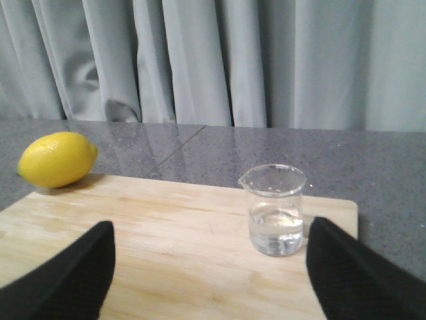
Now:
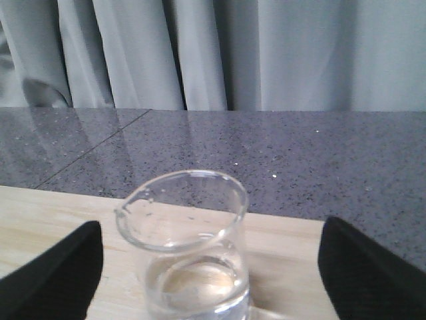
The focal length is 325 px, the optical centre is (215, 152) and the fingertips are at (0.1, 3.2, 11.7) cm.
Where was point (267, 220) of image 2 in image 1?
[307, 198]
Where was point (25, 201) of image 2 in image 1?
[146, 185]
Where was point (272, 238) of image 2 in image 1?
[310, 207]
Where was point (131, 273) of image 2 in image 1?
[230, 223]
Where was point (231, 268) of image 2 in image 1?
[293, 216]
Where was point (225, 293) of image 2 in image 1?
[292, 225]
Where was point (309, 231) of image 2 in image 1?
[333, 204]
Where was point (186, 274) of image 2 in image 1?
[269, 217]
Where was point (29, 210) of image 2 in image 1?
[152, 190]
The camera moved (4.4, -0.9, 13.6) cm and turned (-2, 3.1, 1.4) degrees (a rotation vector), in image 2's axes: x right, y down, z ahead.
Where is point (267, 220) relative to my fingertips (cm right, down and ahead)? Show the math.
Same point in image 1: (307, 198)
Lens distortion: small
Without the rotation = (307, 198) rotated by (2, -3.1, -1.4) degrees = (289, 184)
Parallax in y = 184 - 220 = -36 px
Pixels from centre = 184 - 152 = 32 px
Depth = (focal length · move down - pixels from centre · move ahead) / parallax = (325 · (-0.9) - 32 · 13.6) / (-36) = (-292.5 - 435.2) / (-36) = -727.7 / (-36) = 20.2 cm
Right of the camera = (x - centre x) · depth / focal length = (267 - 215) · 20.2 / 325 = 3.2 cm
Down from the camera = (y - centre y) · depth / focal length = (220 - 152) · 20.2 / 325 = 4.2 cm
From the fingertips = (right, down, depth) - fingertips = (3.2, 4.2, 20.2) - (0.1, 3.2, 11.7) = (3.1, 1.0, 8.5) cm
Between the fingers? no
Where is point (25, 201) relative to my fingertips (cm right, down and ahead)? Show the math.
Same point in image 1: (146, 185)
Lens distortion: small
Without the rotation = (146, 185) rotated by (2, -3.1, -1.4) degrees = (128, 176)
Parallax in x = 128 - 25 = 103 px
Pixels from centre = 128 - 215 = -87 px
Depth = (focal length · move right - pixels from centre · move ahead) / parallax = (325 · 4.4 - (-87) · 13.6) / 103 = (1430 - (-1183.2)) / 103 = 2613.2 / 103 = 25.4 cm
Right of the camera ≈ -14.7 cm
Down from the camera ≈ 3.7 cm
From the fingertips = (right, down, depth) - fingertips = (-14.7, 3.7, 25.4) - (0.1, 3.2, 11.7) = (-14.8, 0.5, 13.7) cm
Between the fingers? no
